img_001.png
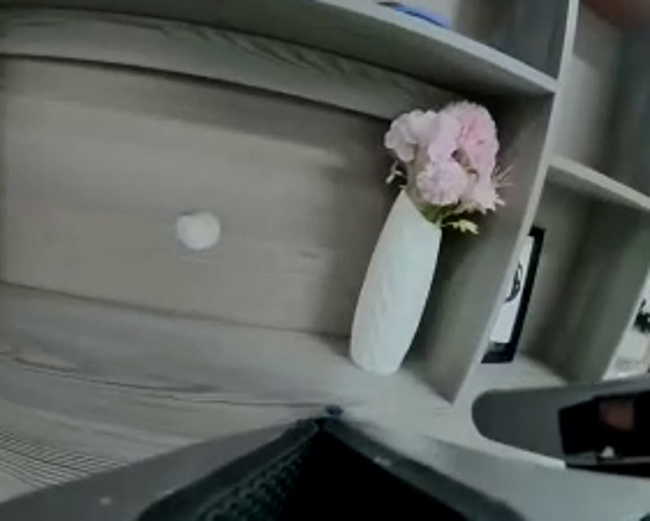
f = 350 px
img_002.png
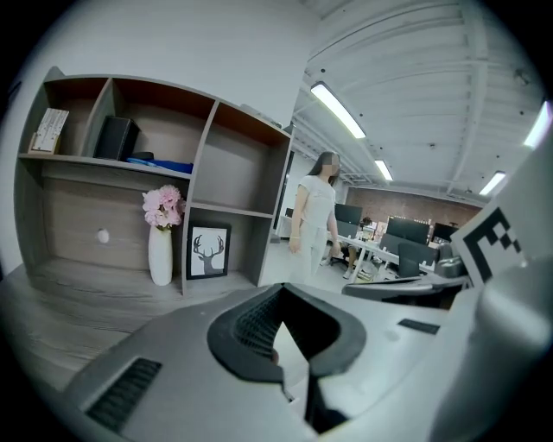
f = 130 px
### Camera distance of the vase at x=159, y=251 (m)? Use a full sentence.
The photo places the vase at x=159, y=251 at a depth of 0.287 m.

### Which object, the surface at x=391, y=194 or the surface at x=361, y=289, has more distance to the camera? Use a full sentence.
From the camera's viewpoint, the farther of the surface at x=391, y=194 and the surface at x=361, y=289 is the surface at x=391, y=194.

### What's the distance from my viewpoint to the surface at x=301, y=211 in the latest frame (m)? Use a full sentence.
From where the picture was taken, the surface at x=301, y=211 in the latest frame is about 1.020 m away.

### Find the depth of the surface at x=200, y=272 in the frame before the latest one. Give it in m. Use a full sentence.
Looking through the camera, the surface at x=200, y=272 in the frame before the latest one is about 0.396 m away.

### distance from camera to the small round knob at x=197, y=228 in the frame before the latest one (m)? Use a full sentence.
The photo places the small round knob at x=197, y=228 in the frame before the latest one at a depth of 0.382 m.

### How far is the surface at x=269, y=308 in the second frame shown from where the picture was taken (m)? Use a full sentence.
The surface at x=269, y=308 in the second frame shown appears at a camera distance of 0.083 m.

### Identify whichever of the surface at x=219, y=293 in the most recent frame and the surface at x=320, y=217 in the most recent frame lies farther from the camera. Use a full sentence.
Between the surface at x=219, y=293 in the most recent frame and the surface at x=320, y=217 in the most recent frame, the object deeper in the scene is the surface at x=320, y=217 in the most recent frame.

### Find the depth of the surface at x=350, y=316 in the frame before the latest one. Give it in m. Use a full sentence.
The depth of the surface at x=350, y=316 in the frame before the latest one is 0.448 m.

